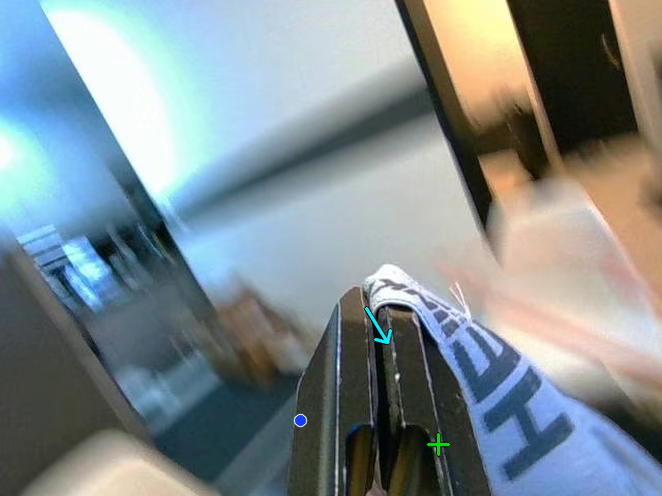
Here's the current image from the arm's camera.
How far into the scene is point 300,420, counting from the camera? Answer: roughly 7.0 cm
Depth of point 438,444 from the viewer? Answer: roughly 6.4 cm
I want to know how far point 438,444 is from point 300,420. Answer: roughly 2.2 cm
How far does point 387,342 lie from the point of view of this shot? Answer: roughly 7.9 cm
